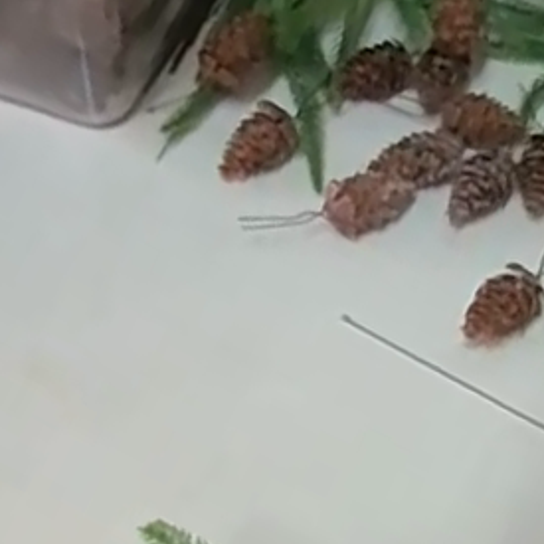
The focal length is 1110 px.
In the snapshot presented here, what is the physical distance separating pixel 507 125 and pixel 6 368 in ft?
0.729

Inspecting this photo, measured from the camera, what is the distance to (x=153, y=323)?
0.430 meters

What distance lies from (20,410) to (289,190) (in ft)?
0.451

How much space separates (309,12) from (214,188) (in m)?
0.096

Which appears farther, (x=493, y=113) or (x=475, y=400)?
(x=493, y=113)

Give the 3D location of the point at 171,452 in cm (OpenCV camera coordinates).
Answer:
(-3.6, 6.5, 40.1)

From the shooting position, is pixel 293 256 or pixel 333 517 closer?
pixel 333 517

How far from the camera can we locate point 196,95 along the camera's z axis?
48.0cm

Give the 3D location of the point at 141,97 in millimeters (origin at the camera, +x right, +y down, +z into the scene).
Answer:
(-55, -74, 481)

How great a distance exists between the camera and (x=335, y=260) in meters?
0.438

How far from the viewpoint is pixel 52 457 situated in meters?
0.400

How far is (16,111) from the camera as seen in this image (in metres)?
0.478

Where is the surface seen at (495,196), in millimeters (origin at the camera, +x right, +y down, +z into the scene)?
(91, -30, 443)

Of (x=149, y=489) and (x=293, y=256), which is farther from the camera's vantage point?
(x=293, y=256)

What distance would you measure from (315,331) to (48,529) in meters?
0.120

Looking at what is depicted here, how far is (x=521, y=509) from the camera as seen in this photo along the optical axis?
0.387 m

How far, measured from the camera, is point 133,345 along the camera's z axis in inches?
16.77

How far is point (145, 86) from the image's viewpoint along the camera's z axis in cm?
48.5

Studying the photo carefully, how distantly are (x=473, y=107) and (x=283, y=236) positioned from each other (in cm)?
9.7

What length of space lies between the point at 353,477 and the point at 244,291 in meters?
0.086

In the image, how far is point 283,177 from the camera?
0.462 m
